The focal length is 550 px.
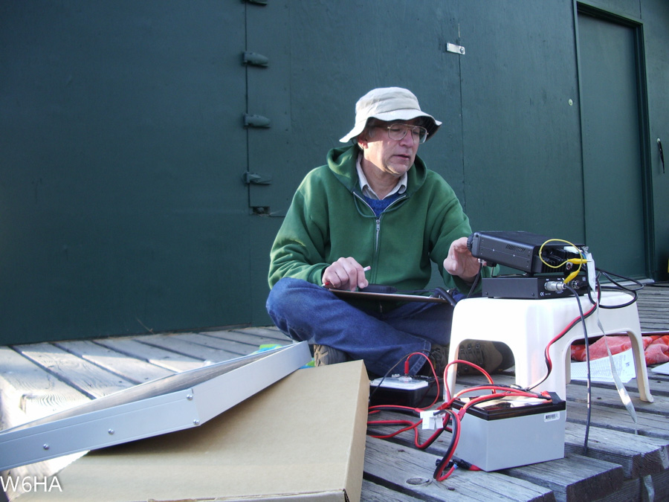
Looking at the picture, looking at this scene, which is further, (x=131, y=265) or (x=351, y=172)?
(x=131, y=265)

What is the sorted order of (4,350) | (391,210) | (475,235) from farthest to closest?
(4,350) > (391,210) > (475,235)

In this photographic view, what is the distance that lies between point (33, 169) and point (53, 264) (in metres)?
0.44

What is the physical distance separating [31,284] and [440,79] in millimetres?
2830

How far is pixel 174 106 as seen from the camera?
9.38 ft

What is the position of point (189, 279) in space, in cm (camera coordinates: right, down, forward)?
(-76, 15, 289)

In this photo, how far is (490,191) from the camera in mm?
4148

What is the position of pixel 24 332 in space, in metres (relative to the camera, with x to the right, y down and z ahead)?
(-1.41, 0.37, 2.52)

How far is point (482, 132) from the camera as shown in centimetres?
409

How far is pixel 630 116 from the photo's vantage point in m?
5.37

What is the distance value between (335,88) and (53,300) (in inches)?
77.1

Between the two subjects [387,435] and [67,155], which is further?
[67,155]

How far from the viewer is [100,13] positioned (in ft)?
8.82

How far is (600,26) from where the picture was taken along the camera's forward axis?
17.0 ft

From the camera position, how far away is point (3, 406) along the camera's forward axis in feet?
6.01

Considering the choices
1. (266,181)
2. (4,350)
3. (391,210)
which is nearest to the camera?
(391,210)

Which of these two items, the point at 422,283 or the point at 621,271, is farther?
the point at 621,271

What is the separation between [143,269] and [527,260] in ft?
6.91

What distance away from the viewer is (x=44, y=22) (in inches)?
101

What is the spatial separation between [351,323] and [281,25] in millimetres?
2187

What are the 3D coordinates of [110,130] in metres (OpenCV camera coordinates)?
(-1.09, -0.59, 2.71)

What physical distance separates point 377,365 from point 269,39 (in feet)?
7.21

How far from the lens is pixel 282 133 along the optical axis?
3.16 m
